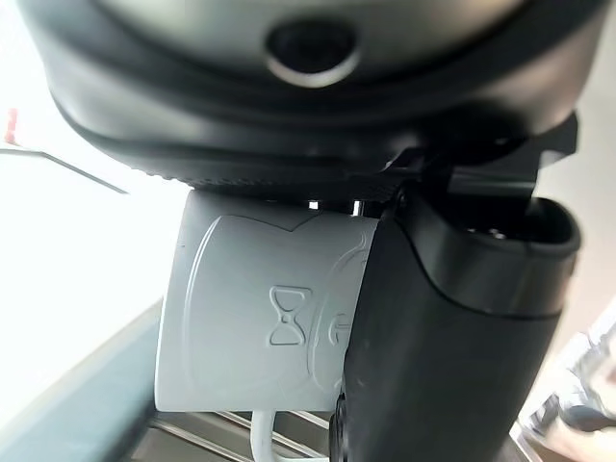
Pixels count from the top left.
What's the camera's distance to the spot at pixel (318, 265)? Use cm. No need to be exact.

8 centimetres

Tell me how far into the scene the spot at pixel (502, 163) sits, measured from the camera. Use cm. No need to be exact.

6 centimetres

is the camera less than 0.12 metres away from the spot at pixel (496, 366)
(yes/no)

yes

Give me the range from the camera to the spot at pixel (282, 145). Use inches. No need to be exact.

2 inches

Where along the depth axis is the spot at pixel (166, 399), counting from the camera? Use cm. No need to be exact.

8 centimetres

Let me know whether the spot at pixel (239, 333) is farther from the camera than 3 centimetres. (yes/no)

yes

